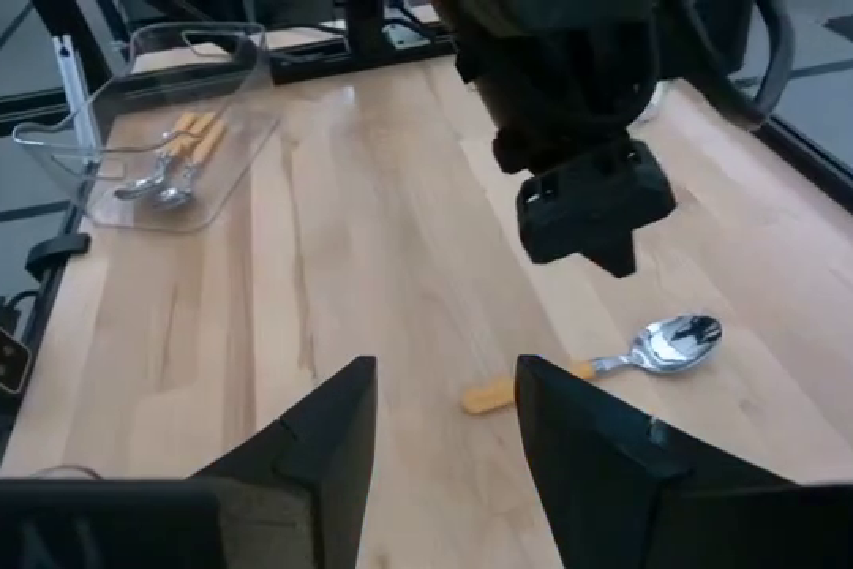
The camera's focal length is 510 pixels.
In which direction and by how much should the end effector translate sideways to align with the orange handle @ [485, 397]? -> 5.3 centimeters right.
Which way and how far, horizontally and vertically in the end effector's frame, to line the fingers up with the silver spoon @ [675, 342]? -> 18.7 centimeters right / 10.7 centimeters down.
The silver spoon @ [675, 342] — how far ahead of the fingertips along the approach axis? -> 22.9 centimeters.
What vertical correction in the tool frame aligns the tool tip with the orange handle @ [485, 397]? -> 14.4 centimeters down.
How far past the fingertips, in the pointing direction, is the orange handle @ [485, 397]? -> 21.7 centimeters.
